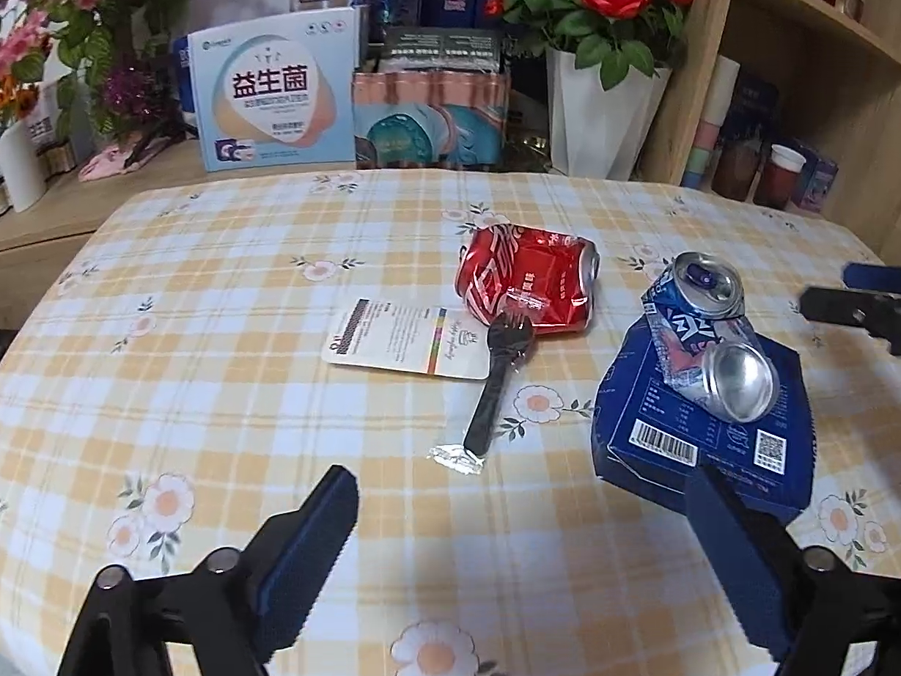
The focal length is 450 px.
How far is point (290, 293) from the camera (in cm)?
33.4
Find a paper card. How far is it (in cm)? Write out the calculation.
Position in the image: (397, 336)
Opposite edges: (332, 329), (487, 346)
Apparent span = √((487 − 332)² + (346 − 329)²) = 156 px
Real span ≈ 10.8 cm
Depth = focal length × real span / apparent span = 450 × 10.8 / 156 = 31.2 cm
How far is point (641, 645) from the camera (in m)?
0.181
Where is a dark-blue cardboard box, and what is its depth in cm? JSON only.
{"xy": [650, 438], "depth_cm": 22.6}
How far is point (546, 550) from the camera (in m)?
0.217
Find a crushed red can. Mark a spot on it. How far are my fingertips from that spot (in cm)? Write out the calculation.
Where the fingertips would meet: pixel (518, 459), depth ≈ 13.1 cm
Crushed red can: pixel (540, 273), depth ≈ 32.9 cm
Forward = object depth − fingertip depth = 32.9 − 13.1 = 19.8 cm
Right of the fingertips ≈ 1.6 cm
Down from the fingertips ≈ -8.5 cm
Straight-line distance = √(forward² + right² + down²) = √(19.8² + 1.6² + (-8.5)²) = 21.6 cm
